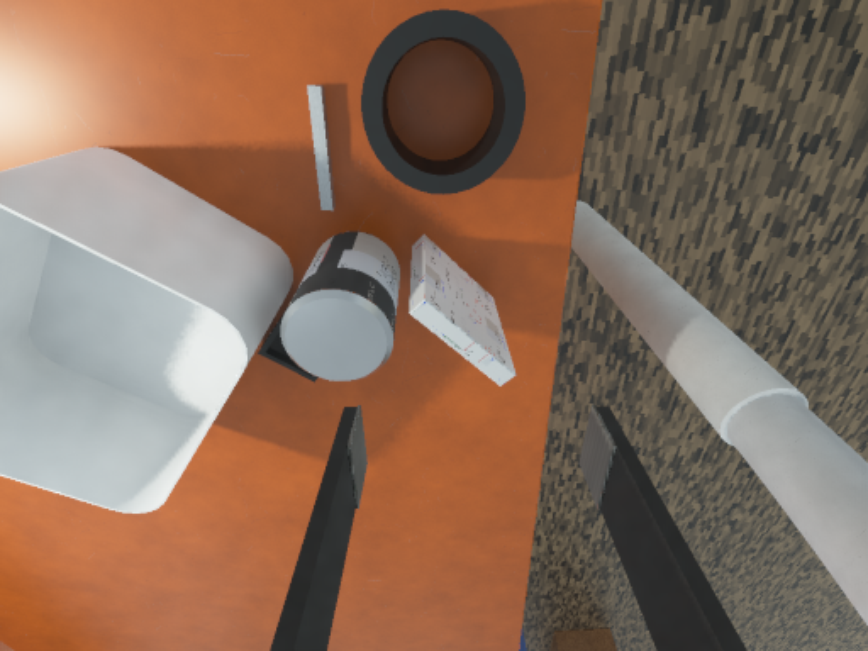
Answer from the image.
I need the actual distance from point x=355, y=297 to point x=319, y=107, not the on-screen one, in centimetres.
13.9 centimeters.
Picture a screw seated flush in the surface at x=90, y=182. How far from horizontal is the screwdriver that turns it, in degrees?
0°.
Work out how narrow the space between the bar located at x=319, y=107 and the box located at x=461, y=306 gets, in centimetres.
6.9 centimeters.
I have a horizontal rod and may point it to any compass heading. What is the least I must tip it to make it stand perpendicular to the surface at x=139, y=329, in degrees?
90°.
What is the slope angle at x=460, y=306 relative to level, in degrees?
90°.
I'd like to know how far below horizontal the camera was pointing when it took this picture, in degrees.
57°.
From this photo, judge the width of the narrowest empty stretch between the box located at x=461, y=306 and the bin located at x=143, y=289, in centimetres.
10.7 centimeters.
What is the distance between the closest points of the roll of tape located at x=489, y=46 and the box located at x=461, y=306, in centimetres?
4.6 centimeters.
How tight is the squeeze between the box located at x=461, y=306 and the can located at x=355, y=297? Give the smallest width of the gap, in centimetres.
1.6 centimeters.
